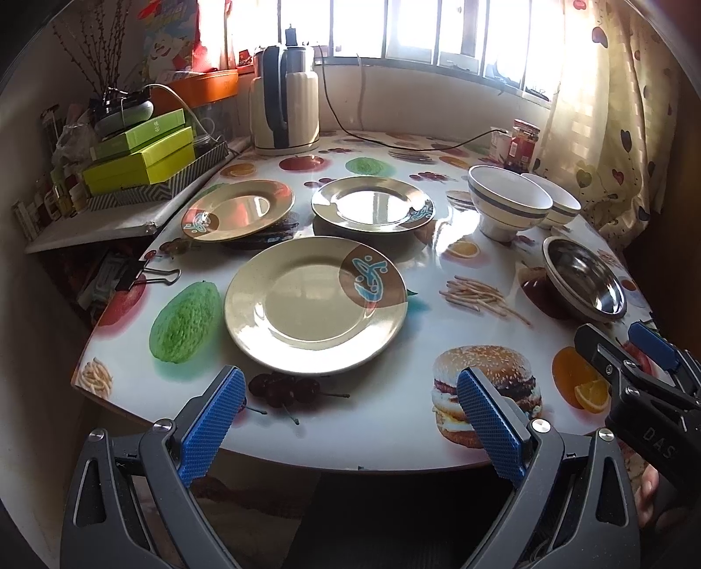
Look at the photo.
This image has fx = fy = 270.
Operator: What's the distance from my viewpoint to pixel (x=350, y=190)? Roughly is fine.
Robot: 34 centimetres
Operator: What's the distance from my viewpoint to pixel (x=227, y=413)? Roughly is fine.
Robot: 9 centimetres
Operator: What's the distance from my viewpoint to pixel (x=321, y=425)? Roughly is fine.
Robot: 15 centimetres
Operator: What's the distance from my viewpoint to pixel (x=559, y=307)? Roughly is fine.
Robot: 22 centimetres
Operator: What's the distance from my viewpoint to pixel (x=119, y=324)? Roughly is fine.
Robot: 20 centimetres
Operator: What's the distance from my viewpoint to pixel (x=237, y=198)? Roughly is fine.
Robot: 33 centimetres
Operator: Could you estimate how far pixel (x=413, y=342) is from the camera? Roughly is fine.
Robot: 20 centimetres
